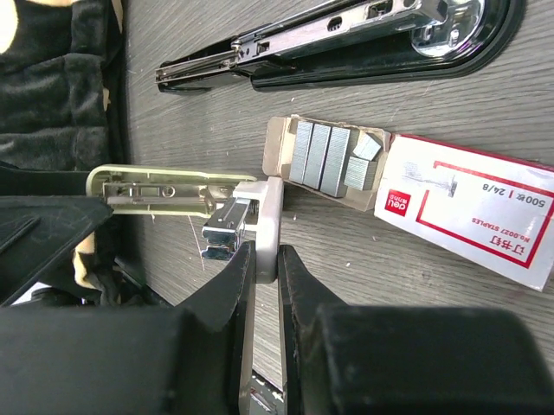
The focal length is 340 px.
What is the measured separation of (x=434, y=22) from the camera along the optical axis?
0.124 metres

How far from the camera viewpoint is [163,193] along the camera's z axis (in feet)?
0.697

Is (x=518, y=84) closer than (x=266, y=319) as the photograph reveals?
Yes

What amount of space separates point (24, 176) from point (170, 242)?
0.164m

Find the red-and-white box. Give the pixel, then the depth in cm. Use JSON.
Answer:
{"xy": [472, 212], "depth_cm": 12.5}

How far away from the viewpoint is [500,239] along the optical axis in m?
0.119

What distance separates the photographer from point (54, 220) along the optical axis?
186 millimetres

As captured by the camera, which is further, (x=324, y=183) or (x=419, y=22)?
(x=324, y=183)

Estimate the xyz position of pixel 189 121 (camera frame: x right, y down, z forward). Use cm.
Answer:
(-8.2, -8.9, 33.5)

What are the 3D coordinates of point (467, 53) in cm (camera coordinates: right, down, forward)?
(7.4, -6.0, 12.8)

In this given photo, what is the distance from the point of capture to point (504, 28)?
11.8 cm

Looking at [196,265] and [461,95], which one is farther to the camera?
[196,265]

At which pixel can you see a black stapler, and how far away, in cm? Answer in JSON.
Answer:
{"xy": [346, 35], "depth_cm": 14.5}

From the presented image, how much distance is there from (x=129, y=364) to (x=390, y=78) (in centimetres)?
16.2

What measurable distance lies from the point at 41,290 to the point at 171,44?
0.338 metres

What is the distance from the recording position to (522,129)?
122mm

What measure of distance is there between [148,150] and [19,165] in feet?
0.535

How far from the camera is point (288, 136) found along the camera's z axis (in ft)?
0.693

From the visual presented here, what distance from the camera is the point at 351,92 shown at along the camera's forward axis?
0.591ft

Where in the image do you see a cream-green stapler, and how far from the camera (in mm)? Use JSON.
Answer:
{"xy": [165, 185], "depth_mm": 212}
